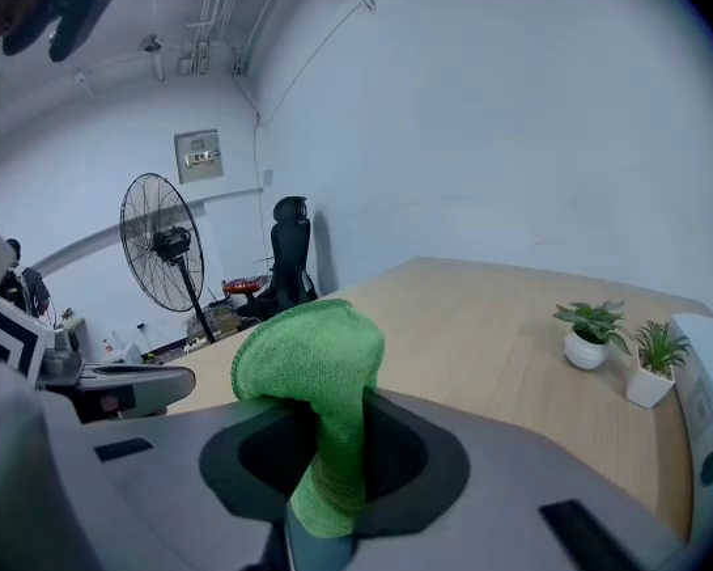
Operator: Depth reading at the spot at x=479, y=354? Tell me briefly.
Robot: I'd say 0.25 meters.
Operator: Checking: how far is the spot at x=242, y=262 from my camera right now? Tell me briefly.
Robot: The depth is 2.07 meters.
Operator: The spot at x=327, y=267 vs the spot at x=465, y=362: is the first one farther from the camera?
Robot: yes
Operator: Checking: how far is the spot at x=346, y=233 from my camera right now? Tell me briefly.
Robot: I'd estimate 1.29 meters.
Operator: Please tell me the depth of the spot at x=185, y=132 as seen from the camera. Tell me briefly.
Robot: Roughly 1.35 meters.
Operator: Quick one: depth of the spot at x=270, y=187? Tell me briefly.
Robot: About 1.96 meters.
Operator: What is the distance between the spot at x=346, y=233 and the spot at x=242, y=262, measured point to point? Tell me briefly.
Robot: Just about 1.47 meters.
